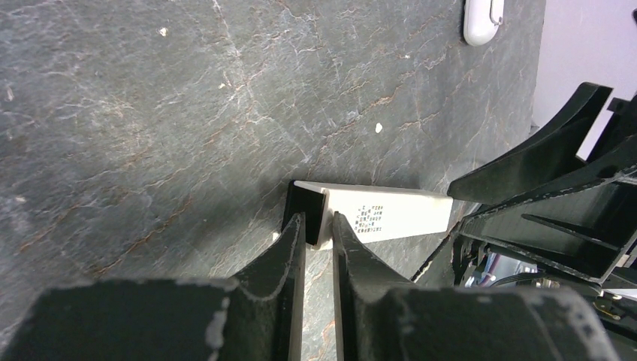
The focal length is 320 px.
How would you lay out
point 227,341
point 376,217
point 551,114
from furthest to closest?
point 551,114
point 376,217
point 227,341

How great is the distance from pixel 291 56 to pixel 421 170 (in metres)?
0.160

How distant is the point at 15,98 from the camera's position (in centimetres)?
8.2

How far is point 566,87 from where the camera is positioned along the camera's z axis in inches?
21.91

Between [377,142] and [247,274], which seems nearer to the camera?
[247,274]

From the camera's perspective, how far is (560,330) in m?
0.031

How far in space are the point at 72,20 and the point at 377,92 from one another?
0.501ft

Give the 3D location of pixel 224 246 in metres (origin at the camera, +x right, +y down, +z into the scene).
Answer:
(-0.042, 0.028, 0.138)

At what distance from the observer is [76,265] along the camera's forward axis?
9.9 cm

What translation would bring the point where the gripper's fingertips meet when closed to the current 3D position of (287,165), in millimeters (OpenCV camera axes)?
(-15, -27, 7)

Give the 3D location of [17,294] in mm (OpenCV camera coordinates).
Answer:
(-85, 32, 90)

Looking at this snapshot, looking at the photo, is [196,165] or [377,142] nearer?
[196,165]

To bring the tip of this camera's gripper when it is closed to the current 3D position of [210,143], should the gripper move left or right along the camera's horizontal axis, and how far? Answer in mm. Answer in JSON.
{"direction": "left", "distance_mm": 41}

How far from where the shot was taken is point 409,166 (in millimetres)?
249

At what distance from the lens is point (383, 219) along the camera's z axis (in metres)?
0.183

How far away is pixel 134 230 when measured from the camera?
10.9cm

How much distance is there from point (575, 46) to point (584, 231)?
19.50 inches

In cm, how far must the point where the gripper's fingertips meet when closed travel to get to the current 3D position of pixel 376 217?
4.2

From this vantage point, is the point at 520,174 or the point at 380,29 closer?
the point at 380,29

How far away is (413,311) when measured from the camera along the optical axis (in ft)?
0.109

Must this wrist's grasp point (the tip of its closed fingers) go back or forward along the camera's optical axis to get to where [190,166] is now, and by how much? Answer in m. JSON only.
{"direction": "back", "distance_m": 0.029}

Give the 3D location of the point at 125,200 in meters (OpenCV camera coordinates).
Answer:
(-0.065, 0.007, 0.106)

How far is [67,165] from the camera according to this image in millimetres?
92

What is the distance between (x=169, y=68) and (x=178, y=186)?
4.1 cm

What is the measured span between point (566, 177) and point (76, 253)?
23.1 cm

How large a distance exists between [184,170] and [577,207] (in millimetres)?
209

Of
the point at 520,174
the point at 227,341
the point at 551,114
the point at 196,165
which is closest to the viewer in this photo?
the point at 227,341
